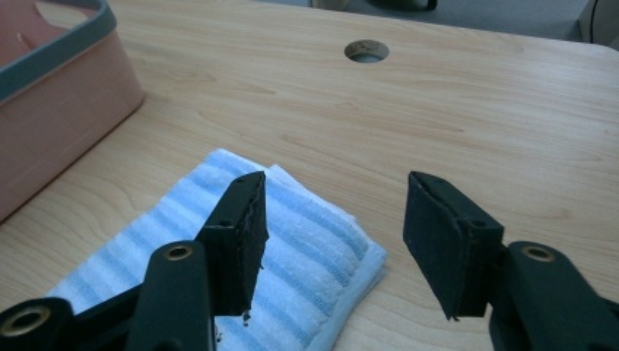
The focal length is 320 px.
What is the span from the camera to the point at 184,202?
214mm

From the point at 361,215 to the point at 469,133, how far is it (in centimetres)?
12.3

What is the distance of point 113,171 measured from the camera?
25.9 cm

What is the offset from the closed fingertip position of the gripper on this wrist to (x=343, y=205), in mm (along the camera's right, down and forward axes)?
(16, 15, 112)

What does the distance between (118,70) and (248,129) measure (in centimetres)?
12.3

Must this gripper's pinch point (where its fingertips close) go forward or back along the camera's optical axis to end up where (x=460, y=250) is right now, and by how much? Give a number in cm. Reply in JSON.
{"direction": "back", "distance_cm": 4.3}

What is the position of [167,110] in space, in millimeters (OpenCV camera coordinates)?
(-137, -63, 307)

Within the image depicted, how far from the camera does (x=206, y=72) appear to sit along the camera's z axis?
34.4 centimetres

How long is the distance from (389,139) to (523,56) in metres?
0.19

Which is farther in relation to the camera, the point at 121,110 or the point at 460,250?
the point at 121,110

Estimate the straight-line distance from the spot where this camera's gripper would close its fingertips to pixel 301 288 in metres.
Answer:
0.08

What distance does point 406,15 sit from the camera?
62.69 inches

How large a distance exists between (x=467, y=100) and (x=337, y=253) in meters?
0.20

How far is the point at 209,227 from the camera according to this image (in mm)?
70

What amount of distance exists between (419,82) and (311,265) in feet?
0.73

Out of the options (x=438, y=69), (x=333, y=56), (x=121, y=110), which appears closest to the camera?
(x=121, y=110)

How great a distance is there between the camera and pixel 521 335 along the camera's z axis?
60mm

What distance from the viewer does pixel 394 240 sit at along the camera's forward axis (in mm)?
205

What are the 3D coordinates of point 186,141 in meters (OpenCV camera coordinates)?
(-0.107, -0.030, 0.277)

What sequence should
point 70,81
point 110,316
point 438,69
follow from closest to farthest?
point 110,316 < point 70,81 < point 438,69

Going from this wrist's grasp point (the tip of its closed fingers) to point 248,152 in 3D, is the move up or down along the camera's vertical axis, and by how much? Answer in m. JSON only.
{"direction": "up", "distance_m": 0.025}

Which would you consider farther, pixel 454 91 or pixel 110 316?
pixel 454 91

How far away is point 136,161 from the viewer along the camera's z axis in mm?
265

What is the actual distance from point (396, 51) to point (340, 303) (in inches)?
11.13

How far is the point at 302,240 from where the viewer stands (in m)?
0.18

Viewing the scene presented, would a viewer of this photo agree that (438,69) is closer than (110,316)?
No

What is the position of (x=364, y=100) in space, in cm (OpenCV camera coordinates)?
(5.2, -7.0, 29.7)
